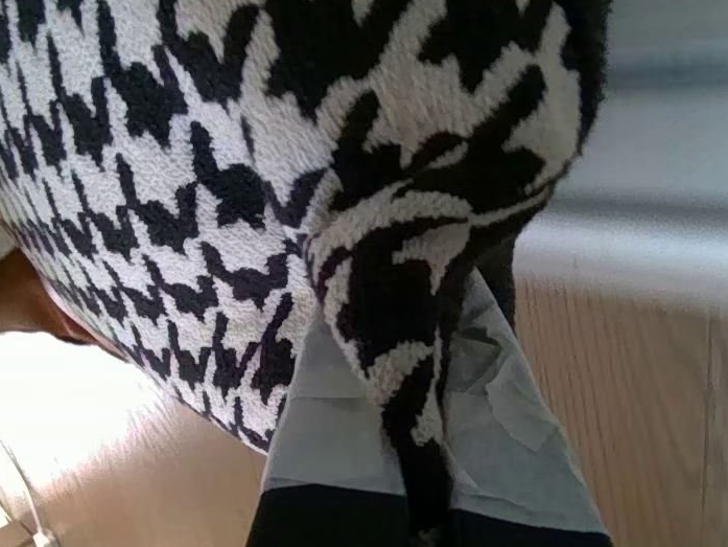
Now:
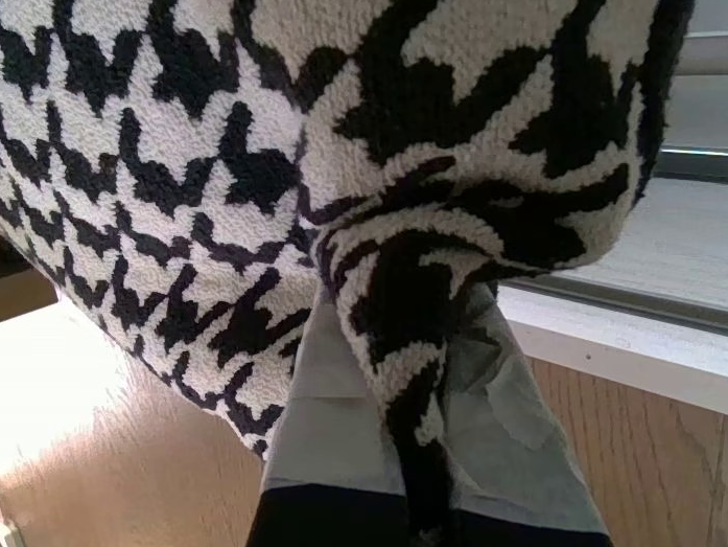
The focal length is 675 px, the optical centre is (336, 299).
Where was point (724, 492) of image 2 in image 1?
[715, 399]
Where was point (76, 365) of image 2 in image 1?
[107, 365]
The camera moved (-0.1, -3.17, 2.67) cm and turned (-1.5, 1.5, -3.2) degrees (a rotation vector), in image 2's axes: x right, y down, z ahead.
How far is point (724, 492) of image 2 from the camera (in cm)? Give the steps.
Same point in image 1: (715, 399)
Lens distortion: small
Corrected for the turn = (715, 399) rotated by (1.5, -1.5, 3.2) degrees = (685, 400)
Shift in y = 400 - 492 = -92 px
Pixels from centre = 400 - 299 = 101 px
Depth = (focal length * move down - pixels from centre * move ahead) / shift = (675 * (-3.17) - 101 * 2.67) / (-92) = (-2139.75 - 269.67) / (-92) = -2409.42 / (-92) = 26.2 cm
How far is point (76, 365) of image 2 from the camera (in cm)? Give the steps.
Same point in image 1: (107, 365)
Lens distortion: small
Corrected for the turn = (107, 365) rotated by (1.5, -1.5, 3.2) degrees = (85, 334)
Shift in y = 334 - 365 = -31 px
Pixels from centre = 334 - 299 = 35 px
Depth = (focal length * move down - pixels from centre * move ahead) / shift = (675 * (-3.17) - 35 * 2.67) / (-31) = (-2139.75 - 93.45) / (-31) = -2233.2 / (-31) = 72.0 cm
